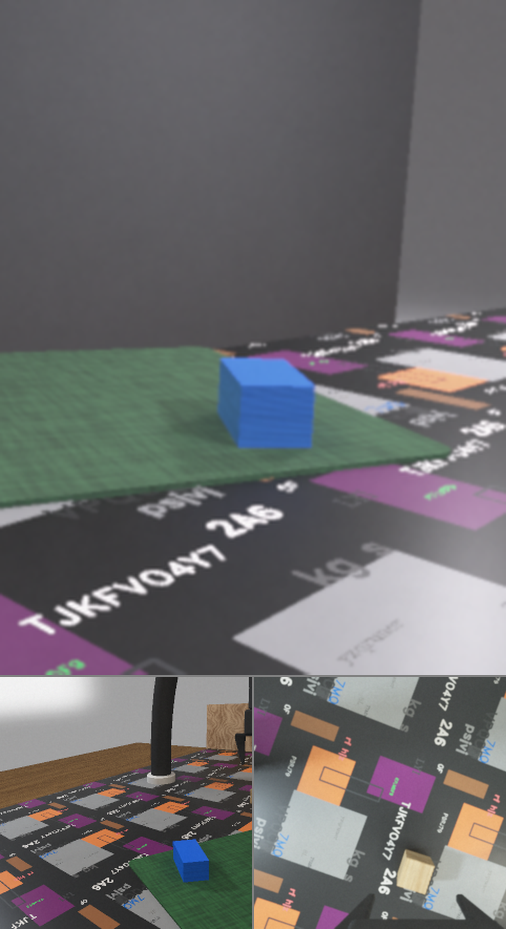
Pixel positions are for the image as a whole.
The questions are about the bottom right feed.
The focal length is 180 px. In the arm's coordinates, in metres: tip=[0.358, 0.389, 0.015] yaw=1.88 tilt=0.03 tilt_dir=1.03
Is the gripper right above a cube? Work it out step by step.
Cube: at (415, 872)
Spot straight below the gripper: (412, 872)
Error right in the image ≈ 0.003 m
Error up in the image ≈ 0.001 m
Image right, in the arm's axes = (cos(yaw), sin(yaw)) = (cos(1.88), sin(1.88)) = (-0.304, 0.953)
Image up, in the arm's axes = (-sin(yaw), cos(yaw)) = (-0.953, -0.304)
Move = error right * image right + error up * image up = 0.003 * (-0.304, 0.953) + 0.001 * (-0.953, -0.304) = (-0.002, 0.003) m
Target = tip + move = (0.358, 0.389) + (-0.002, 0.003) = (0.356, 0.392) m
Length of the move = sqrt((-0.002)^2 + 0.003^2) = 0.004 m
Lined up (within 0.02 m)? 0.004 < 0.02, so yes
